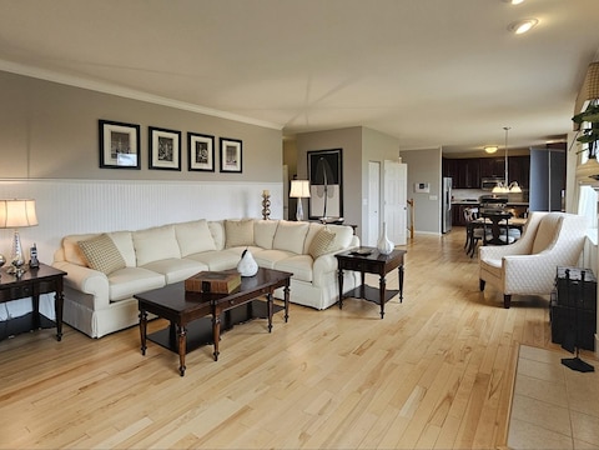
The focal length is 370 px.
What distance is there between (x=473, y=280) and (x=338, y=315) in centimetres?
252

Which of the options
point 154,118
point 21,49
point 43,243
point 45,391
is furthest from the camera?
point 154,118

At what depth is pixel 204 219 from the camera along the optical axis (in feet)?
17.8

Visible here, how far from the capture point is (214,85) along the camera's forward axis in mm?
4313

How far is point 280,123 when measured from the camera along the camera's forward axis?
6566 mm

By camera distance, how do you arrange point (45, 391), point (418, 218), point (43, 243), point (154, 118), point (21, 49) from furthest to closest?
point (418, 218) > point (154, 118) > point (43, 243) > point (21, 49) > point (45, 391)

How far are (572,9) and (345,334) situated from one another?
3.01m

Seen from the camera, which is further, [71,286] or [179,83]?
[179,83]

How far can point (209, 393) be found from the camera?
8.06 feet

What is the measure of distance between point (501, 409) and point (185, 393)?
6.51ft

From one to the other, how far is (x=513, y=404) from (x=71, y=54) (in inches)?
172

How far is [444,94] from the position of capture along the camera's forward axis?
4745 millimetres

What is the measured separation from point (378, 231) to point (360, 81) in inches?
167

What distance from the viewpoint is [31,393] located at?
248cm

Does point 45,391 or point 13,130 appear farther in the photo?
point 13,130

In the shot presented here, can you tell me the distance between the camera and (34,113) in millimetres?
3708

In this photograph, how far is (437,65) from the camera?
145 inches

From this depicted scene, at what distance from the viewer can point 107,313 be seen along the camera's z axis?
3.37m

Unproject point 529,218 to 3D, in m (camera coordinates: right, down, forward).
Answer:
(2.99, -0.09, 4.86)

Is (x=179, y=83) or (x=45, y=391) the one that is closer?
(x=45, y=391)

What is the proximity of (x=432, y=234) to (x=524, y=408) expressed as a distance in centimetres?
870

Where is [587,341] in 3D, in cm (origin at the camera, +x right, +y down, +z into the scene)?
(234, 95, 304)

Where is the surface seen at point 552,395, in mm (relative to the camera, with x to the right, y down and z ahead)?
(1614, 1089, 2388)
